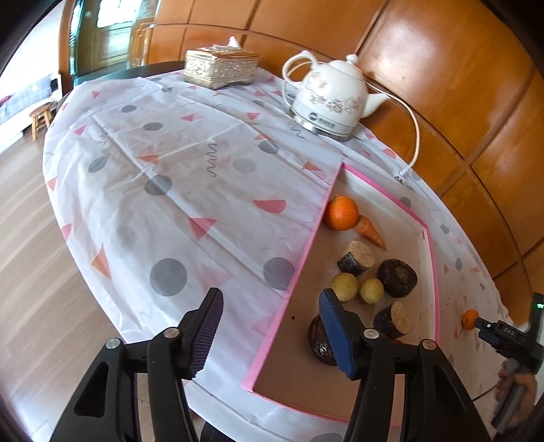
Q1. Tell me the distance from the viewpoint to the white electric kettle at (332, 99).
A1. 33 cm

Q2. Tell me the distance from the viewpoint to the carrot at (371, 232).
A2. 23 cm

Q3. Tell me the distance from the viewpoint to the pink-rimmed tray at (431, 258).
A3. 24 cm

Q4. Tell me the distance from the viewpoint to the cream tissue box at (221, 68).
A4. 36 cm

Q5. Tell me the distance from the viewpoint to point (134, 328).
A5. 14 cm

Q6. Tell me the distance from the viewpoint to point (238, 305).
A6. 15 cm

